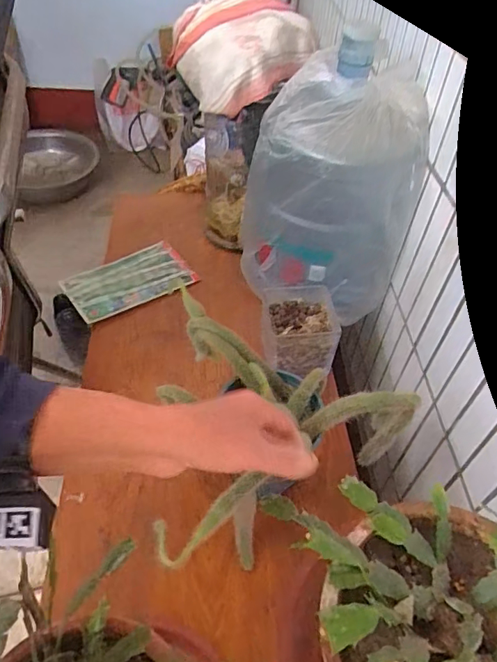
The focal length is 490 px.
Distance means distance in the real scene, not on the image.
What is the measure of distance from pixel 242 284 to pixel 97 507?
1.662ft

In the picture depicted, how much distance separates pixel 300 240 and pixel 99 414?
0.617 metres

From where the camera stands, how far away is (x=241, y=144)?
107.1 centimetres

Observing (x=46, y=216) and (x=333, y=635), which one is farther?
(x=46, y=216)

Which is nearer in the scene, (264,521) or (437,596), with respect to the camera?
(437,596)

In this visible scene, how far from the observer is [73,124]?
2432mm

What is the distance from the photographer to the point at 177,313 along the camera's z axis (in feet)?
2.930

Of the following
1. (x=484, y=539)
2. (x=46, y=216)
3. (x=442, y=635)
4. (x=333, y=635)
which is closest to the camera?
(x=333, y=635)

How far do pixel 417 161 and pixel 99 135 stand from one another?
208.3cm

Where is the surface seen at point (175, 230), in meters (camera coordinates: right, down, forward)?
(-0.178, -0.247, 1.194)

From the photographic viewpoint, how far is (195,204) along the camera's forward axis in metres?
1.236

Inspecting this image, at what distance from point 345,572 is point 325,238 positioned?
0.590 meters

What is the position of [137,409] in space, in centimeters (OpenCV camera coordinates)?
(-7.2, 5.1, 31.6)

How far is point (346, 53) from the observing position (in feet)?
2.548

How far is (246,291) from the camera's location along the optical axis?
97.7 cm

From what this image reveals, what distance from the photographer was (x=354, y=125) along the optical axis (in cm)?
73.4

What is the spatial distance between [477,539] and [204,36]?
0.854 metres

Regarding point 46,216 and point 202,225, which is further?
point 46,216

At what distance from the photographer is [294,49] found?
850 millimetres

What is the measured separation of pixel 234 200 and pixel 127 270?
311 mm

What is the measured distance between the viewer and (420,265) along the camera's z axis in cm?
82.8

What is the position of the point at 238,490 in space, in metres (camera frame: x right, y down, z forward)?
(-0.010, 0.155, 0.473)

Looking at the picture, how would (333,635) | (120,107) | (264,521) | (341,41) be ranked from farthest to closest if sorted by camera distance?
1. (120,107)
2. (341,41)
3. (264,521)
4. (333,635)
